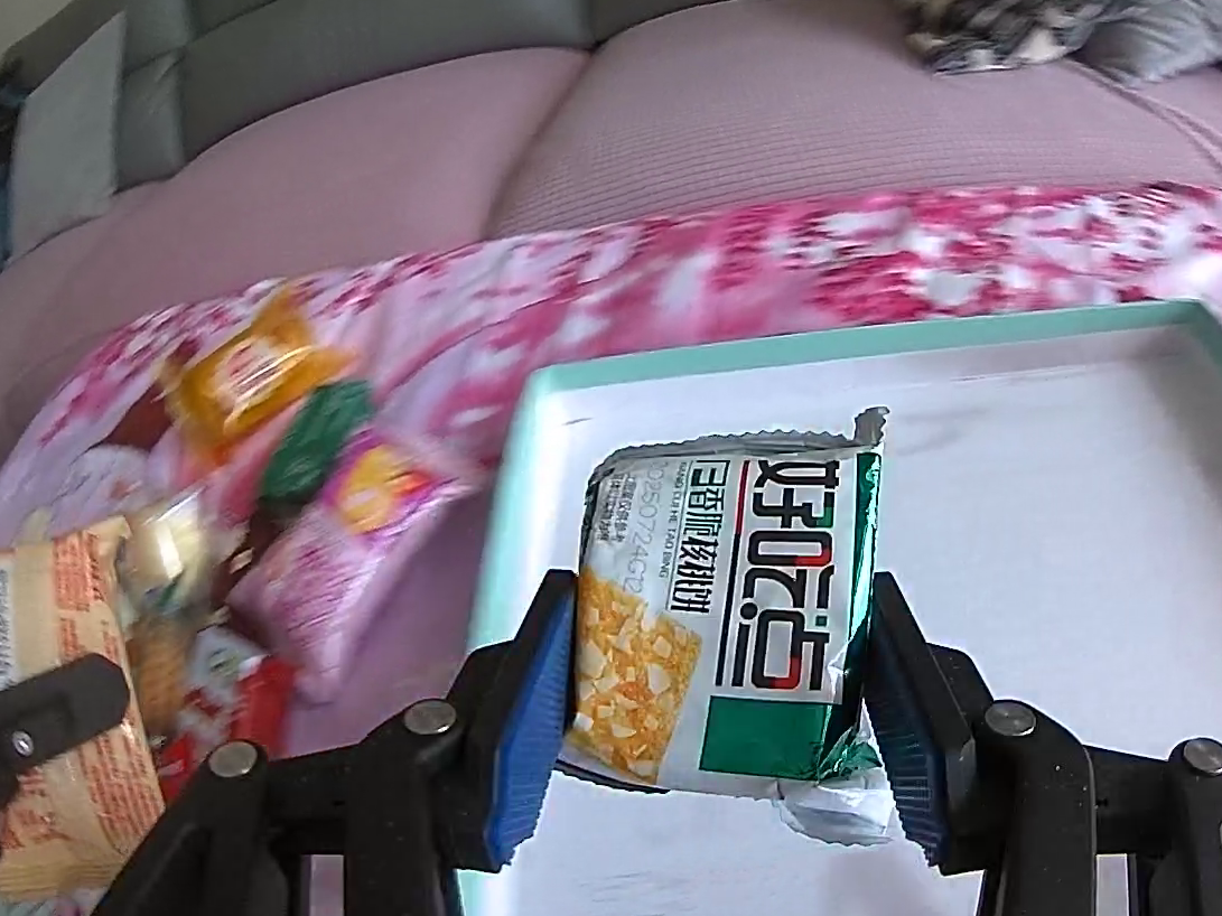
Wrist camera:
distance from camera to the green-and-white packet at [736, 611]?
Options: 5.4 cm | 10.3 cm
10.3 cm

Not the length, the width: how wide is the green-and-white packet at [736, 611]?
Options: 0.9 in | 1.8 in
1.8 in

